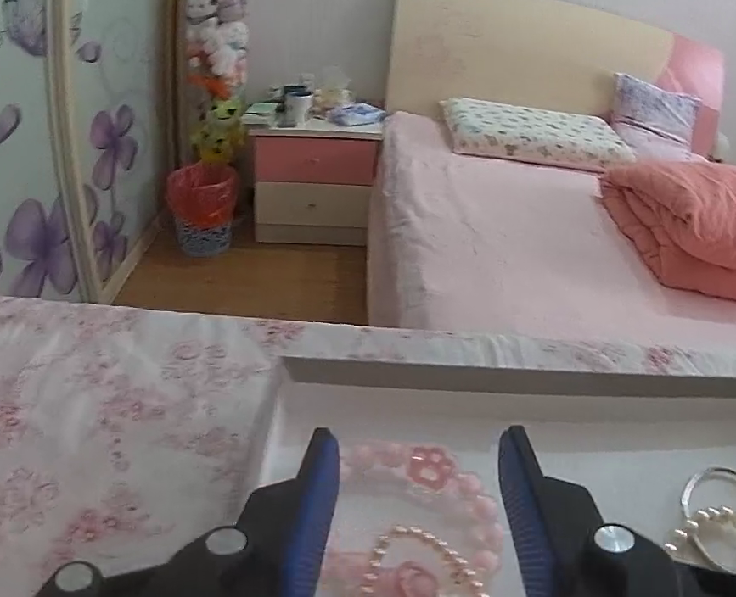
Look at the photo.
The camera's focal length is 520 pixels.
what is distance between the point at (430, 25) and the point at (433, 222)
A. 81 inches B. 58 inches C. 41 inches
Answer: C
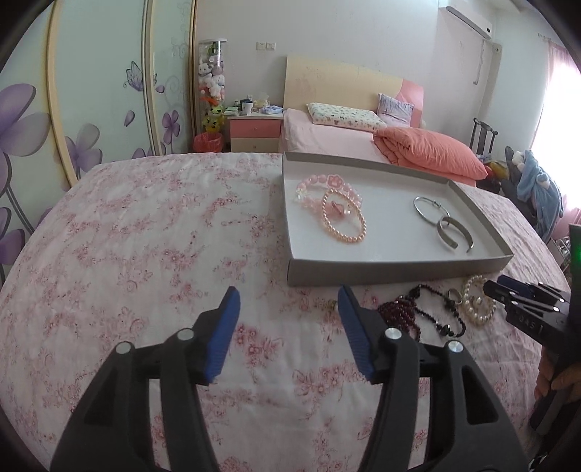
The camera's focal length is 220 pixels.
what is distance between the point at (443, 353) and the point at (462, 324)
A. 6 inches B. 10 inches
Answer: A
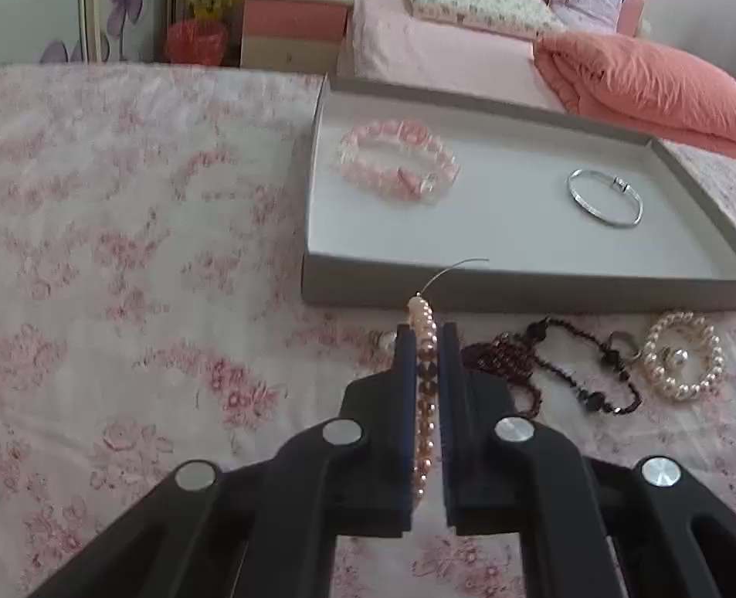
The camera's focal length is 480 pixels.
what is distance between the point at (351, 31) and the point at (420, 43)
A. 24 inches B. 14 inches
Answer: B
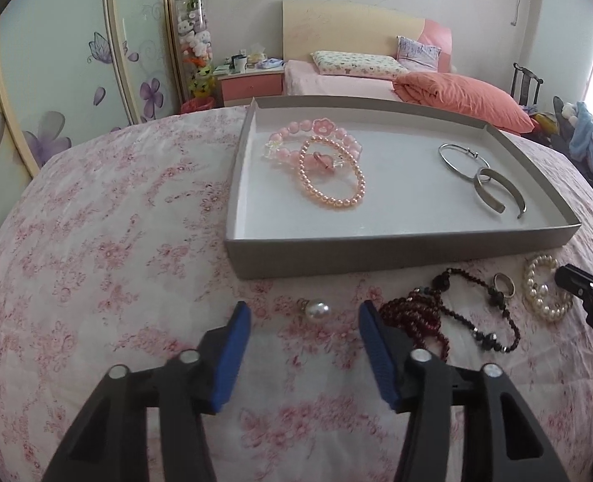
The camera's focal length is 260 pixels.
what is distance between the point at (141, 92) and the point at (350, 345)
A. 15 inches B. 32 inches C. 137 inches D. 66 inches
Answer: D
